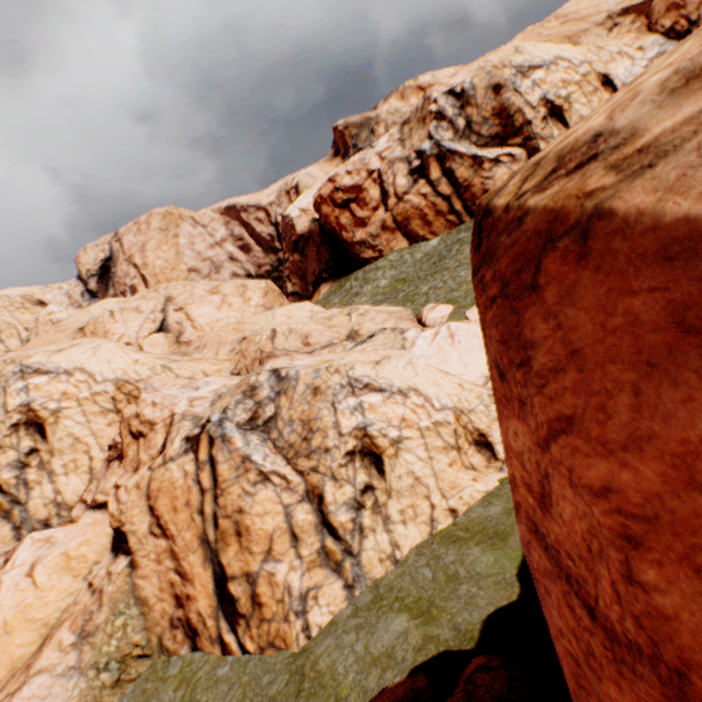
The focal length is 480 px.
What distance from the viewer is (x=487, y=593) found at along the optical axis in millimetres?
11994

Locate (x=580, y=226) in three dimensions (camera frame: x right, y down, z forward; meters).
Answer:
(0.95, -0.50, 2.00)

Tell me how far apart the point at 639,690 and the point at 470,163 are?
54055 millimetres

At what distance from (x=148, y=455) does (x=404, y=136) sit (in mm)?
48020

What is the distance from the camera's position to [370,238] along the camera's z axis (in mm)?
56554

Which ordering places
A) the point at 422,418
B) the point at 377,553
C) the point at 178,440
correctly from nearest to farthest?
1. the point at 377,553
2. the point at 422,418
3. the point at 178,440

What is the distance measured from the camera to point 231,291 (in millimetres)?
52102

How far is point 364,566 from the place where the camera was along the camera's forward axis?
15.1m

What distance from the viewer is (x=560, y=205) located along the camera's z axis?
84.5 inches

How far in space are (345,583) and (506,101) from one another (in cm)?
5098

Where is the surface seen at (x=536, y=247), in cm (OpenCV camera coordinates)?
(87, -48, 227)

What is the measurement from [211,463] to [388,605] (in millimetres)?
7796

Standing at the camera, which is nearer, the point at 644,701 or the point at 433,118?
the point at 644,701

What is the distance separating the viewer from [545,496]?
2.62m

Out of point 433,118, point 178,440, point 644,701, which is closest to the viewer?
point 644,701

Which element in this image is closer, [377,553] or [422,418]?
[377,553]

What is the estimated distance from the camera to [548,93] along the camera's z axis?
1986 inches

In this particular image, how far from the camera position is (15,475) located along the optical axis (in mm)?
29974

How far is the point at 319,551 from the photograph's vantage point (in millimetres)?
15098

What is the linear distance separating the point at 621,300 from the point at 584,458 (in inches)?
27.1

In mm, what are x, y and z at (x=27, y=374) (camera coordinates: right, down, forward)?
(-21595, 1722, 32505)

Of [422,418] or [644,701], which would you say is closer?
[644,701]

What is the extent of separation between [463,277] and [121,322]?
35204 millimetres
